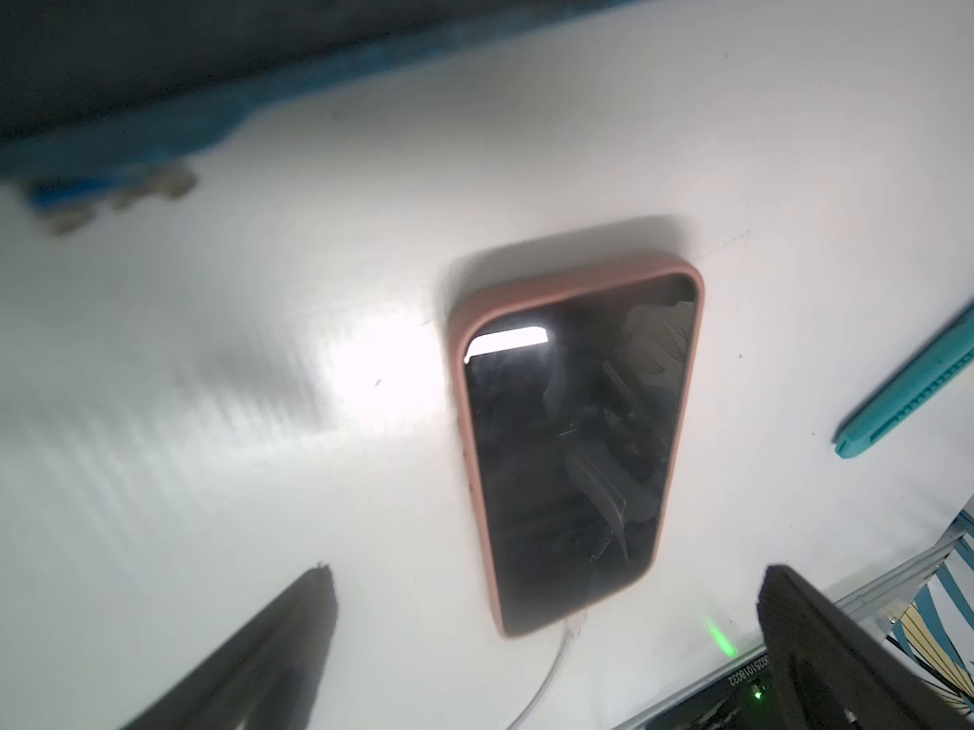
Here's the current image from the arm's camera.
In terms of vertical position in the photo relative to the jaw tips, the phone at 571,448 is further up.
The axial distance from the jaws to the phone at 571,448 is 4 cm.
